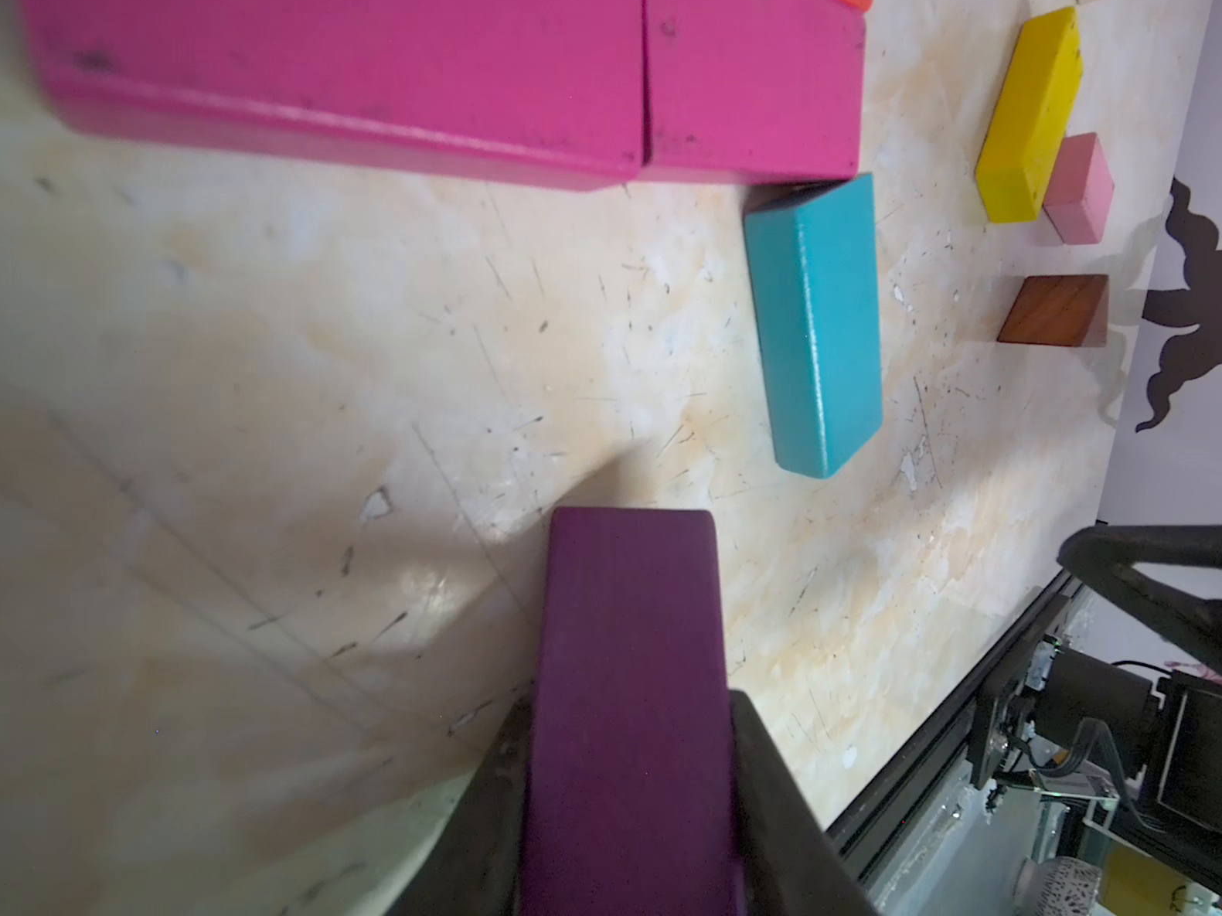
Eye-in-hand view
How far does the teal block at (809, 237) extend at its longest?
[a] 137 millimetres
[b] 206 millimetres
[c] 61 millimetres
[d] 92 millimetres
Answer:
[c] 61 millimetres
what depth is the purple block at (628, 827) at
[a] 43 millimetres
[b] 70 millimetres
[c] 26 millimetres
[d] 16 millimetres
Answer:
[b] 70 millimetres
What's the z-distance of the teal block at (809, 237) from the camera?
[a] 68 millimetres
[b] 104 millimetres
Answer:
[b] 104 millimetres
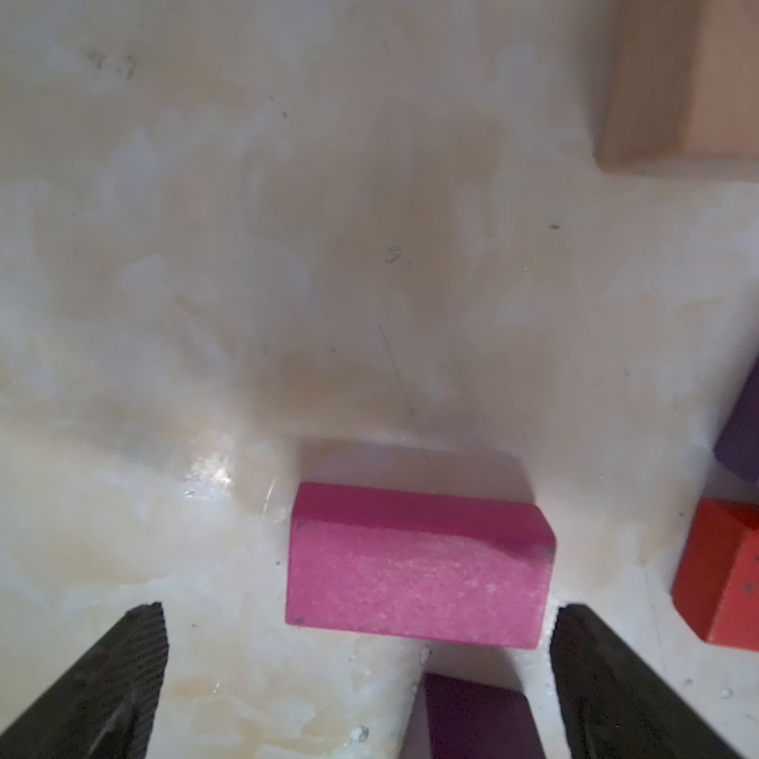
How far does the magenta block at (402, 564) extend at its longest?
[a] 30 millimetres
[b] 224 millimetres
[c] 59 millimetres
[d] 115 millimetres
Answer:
[c] 59 millimetres
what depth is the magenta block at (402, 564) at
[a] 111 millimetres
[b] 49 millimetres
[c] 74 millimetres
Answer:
[a] 111 millimetres
